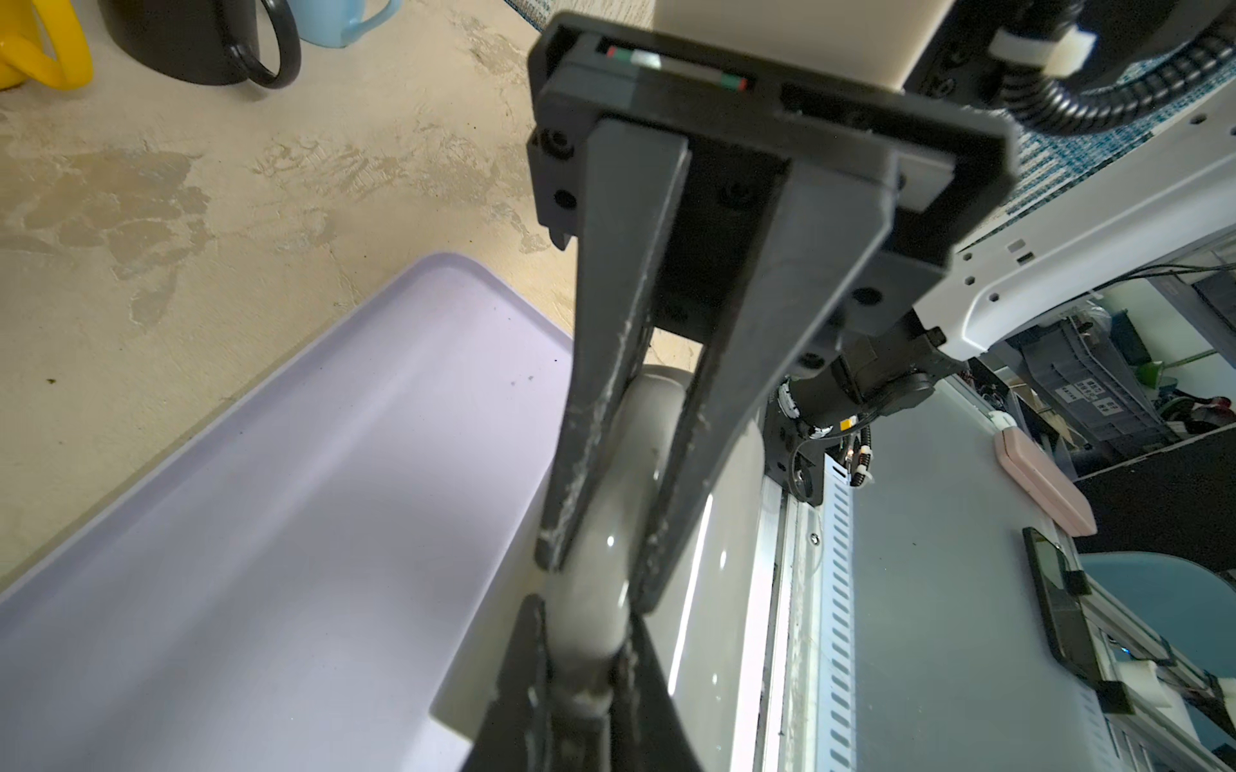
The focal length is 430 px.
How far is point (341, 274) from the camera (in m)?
0.280
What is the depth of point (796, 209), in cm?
7.9
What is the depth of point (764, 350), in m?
0.080
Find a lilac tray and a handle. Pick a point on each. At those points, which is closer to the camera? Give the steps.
Lilac tray: at (242, 625), depth: about 18.4 cm
Handle: at (268, 78), depth: about 29.8 cm
Compare the depths: 18.4 < 29.8
Closer to the camera: lilac tray
